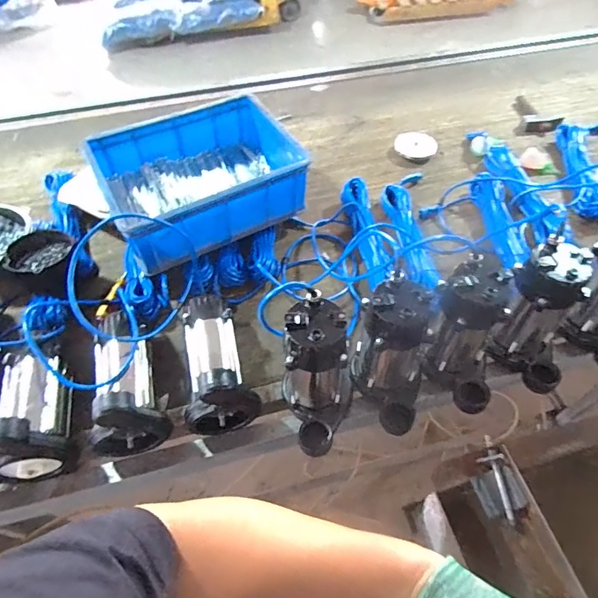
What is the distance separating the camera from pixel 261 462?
148.2cm

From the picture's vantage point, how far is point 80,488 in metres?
0.71

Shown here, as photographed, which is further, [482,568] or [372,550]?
[482,568]

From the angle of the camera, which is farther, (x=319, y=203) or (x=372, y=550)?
(x=319, y=203)

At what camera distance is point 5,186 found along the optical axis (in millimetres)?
1204

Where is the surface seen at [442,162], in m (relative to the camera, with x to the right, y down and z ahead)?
(0.395, -0.376, 1.147)

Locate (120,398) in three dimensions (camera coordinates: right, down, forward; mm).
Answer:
(-262, 145, 627)

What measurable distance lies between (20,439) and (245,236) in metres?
0.56

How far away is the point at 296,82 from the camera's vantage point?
1345 mm

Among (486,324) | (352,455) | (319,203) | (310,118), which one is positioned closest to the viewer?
(486,324)

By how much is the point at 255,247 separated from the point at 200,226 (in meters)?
0.12

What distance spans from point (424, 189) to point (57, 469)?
0.98 metres

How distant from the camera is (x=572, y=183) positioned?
101.0cm

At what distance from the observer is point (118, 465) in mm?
713

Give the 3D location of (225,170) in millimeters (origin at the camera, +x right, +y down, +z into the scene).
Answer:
(-179, -315, 1027)

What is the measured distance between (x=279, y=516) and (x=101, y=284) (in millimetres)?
753

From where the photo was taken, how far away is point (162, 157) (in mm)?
990

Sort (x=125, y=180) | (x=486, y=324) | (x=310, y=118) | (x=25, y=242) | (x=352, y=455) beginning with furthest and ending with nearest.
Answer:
(x=352, y=455) > (x=310, y=118) > (x=125, y=180) > (x=25, y=242) > (x=486, y=324)

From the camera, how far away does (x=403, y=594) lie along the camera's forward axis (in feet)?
1.09

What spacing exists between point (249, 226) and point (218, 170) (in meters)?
0.20

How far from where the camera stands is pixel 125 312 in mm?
774

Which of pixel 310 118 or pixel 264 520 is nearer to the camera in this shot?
pixel 264 520

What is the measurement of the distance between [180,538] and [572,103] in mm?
1626
